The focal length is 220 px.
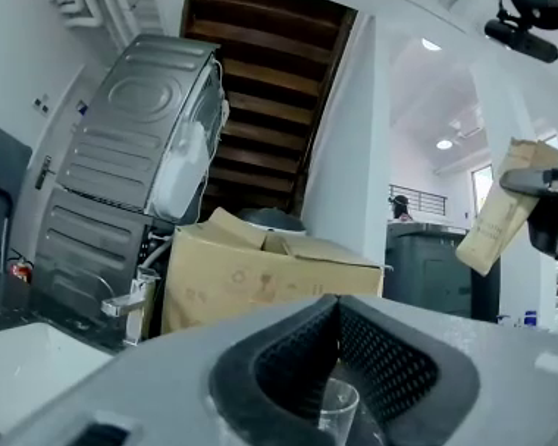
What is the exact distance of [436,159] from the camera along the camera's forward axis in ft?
15.333

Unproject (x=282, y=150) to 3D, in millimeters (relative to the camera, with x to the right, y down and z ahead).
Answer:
(19, -705, 2114)

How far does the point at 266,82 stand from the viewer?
5.264 feet

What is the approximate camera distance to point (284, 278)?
522 millimetres

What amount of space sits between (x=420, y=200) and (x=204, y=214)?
199.21 inches

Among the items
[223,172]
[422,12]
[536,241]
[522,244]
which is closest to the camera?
[536,241]

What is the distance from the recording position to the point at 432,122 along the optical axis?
3834mm

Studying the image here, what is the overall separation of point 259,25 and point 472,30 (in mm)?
1615

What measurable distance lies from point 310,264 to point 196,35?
193.0cm

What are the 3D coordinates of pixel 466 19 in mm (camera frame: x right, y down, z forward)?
(1201, -1387, 765)

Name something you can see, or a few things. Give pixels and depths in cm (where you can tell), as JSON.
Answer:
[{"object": "cardboard box", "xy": [262, 273], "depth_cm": 52.4}, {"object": "cup", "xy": [337, 404]}, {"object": "grey machine", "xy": [137, 184], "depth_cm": 81.4}]

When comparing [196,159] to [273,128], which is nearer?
[196,159]

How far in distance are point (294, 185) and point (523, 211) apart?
224.1 cm

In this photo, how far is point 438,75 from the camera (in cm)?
263.9

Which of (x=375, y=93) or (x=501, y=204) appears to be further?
(x=375, y=93)

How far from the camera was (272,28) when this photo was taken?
4.425 feet

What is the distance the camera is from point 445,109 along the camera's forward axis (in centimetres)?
331.2

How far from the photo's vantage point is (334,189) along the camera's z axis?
4.367 feet
